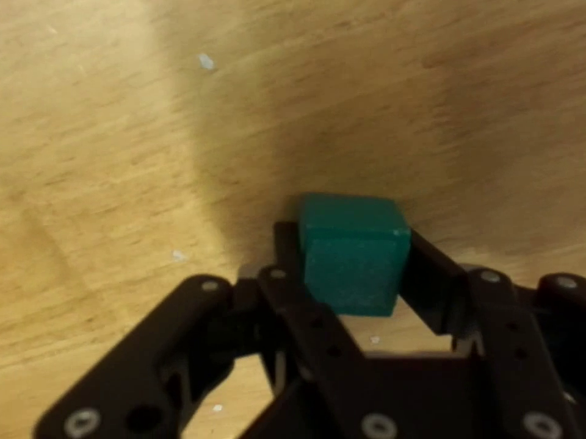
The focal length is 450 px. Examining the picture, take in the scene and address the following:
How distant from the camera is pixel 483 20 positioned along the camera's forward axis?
0.441ft

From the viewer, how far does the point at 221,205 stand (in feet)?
0.530

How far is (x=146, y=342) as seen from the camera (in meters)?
0.094

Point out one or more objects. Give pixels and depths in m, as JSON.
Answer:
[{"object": "teal-green block", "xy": [354, 275], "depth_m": 0.141}]

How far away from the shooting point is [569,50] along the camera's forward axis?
13.8 cm

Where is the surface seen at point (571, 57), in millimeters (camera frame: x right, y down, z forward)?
(83, -49, 139)

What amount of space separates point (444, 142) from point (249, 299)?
83 mm

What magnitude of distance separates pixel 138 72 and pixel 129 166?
3.3 centimetres

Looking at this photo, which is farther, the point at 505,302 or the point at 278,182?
the point at 278,182

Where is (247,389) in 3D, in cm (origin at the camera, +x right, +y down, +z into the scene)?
(-2.1, 7.8, 20.5)

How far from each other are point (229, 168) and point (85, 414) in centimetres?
9.6

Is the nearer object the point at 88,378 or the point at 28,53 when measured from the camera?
the point at 88,378

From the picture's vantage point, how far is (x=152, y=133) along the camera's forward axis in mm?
149

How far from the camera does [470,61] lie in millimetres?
139

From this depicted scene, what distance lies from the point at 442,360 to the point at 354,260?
4.7 cm

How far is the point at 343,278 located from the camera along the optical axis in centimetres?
14.1

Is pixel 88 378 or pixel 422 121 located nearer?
pixel 88 378

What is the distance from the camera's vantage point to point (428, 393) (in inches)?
3.42
